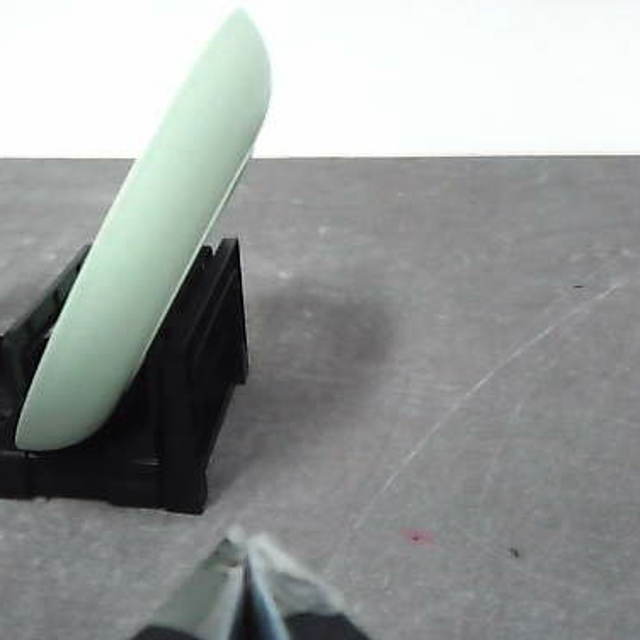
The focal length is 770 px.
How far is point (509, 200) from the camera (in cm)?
60.3
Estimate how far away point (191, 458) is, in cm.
31.0
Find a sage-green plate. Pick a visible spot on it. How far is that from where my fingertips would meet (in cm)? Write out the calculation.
Where the fingertips would meet: pixel (247, 554), depth ~ 13.4 cm
Sage-green plate: pixel (176, 188), depth ~ 24.0 cm
Forward = object depth - fingertip depth = 24.0 - 13.4 = 10.6 cm
Right of the fingertips ~ -2.2 cm
Down from the fingertips ~ -9.4 cm
Distance = sqrt(forward**2 + right**2 + down**2) = sqrt(10.6**2 + (-2.2)**2 + (-9.4)**2) = 14.3 cm
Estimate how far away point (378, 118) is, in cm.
70.4
